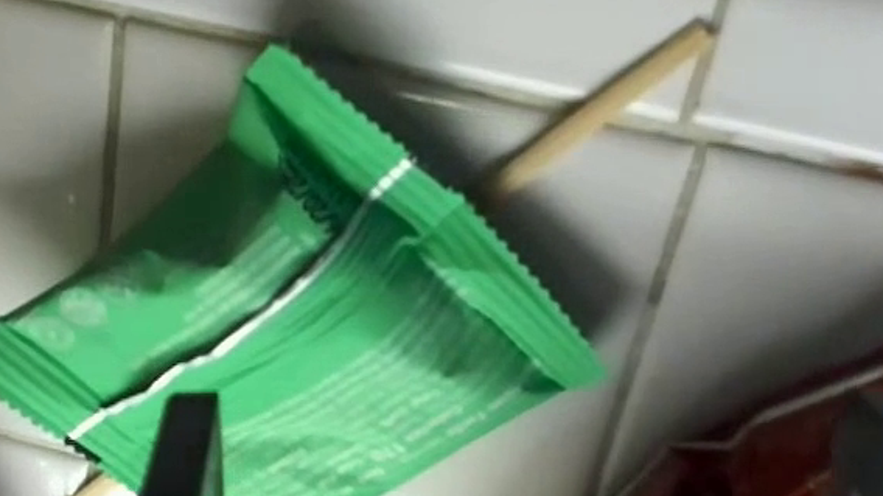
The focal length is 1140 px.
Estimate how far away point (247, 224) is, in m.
0.205
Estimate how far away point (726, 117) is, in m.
0.196
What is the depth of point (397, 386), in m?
0.217
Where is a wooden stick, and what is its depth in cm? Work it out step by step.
Position in the image: (686, 44)
Opposite edges: (484, 196), (708, 26)
Span in the image = √((708 − 484)² + (196 − 26)²) = 281 px
Real span ≈ 4.8 cm
Distance from the camera = focal length × real span / span in the image = 1140 × 4.8 / 281 = 19.5 cm
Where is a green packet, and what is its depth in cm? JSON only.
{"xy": [319, 293], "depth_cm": 20.7}
